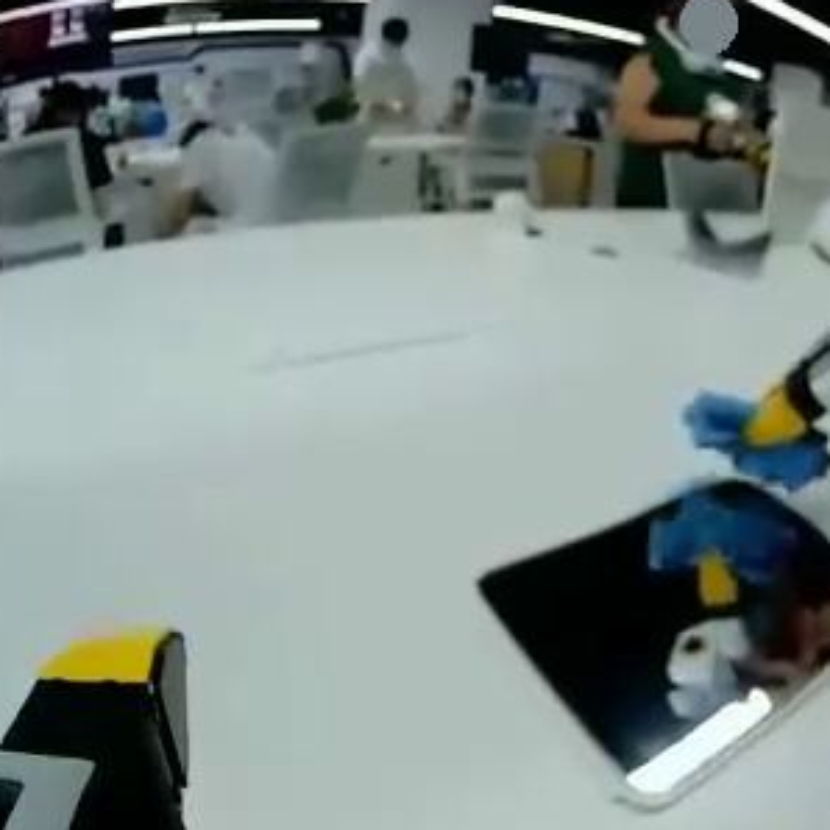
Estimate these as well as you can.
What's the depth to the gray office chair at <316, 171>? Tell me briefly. 2048 mm, roughly.
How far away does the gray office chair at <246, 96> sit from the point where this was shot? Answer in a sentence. I'd estimate 4749 mm.
